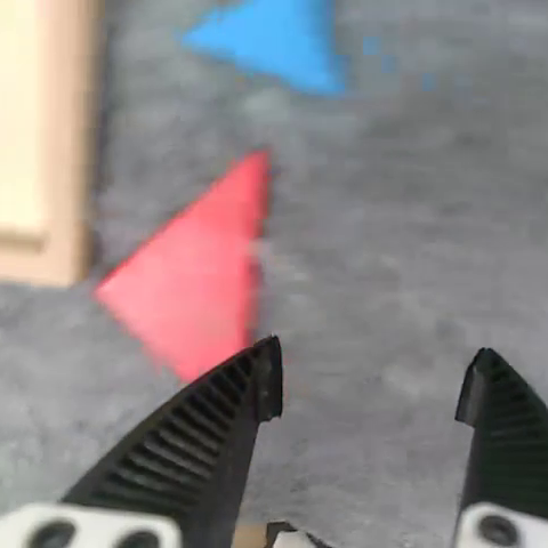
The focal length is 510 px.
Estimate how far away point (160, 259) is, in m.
0.164
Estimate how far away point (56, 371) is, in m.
0.184
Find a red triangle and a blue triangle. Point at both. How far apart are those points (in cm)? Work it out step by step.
Red triangle: pixel (183, 293), depth ≈ 16.7 cm
Blue triangle: pixel (281, 39), depth ≈ 14.0 cm
Offset in the image plane ≈ 7.8 cm
Depth offset = 16.7 - 14.0 = 2.7 cm
Total distance = √(offset in the image plane² + depth offset²) = √(7.8² + 2.7²) = 8.3 cm
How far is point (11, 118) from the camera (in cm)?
15.6
